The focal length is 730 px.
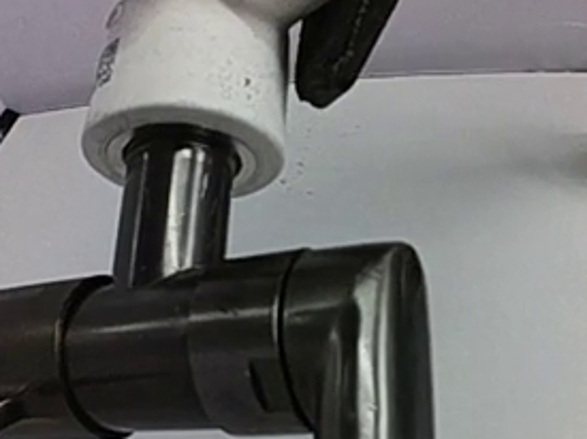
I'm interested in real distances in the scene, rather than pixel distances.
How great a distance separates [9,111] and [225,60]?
918 mm

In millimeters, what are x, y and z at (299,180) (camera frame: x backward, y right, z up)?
(-667, 6, 36)

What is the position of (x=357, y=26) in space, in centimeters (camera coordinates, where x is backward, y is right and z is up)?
(-12.4, 1.1, 3.4)

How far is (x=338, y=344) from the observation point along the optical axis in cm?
9.2

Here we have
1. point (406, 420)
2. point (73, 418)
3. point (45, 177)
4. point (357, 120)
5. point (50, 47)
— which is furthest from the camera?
point (50, 47)

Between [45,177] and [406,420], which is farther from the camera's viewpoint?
[45,177]

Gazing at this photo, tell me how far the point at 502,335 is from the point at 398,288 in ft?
1.395

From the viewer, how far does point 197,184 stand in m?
0.118

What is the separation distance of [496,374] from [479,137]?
0.835 ft

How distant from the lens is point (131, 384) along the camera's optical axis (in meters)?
0.106

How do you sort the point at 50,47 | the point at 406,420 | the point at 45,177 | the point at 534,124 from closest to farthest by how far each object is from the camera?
the point at 406,420 < the point at 534,124 < the point at 45,177 < the point at 50,47

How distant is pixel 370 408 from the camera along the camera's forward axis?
8.7 centimetres

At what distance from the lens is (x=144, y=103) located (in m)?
0.116

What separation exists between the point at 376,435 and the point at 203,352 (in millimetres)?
28

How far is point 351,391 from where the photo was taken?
0.088 meters

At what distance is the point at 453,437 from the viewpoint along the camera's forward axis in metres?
0.449

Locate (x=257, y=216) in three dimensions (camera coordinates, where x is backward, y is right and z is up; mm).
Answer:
(-647, -32, 3)

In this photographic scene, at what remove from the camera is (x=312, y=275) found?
9.8 centimetres

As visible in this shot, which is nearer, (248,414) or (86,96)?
(248,414)

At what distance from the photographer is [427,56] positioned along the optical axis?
29.83 inches

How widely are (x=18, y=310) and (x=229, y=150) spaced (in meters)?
0.045

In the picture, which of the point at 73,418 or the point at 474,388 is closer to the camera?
the point at 73,418
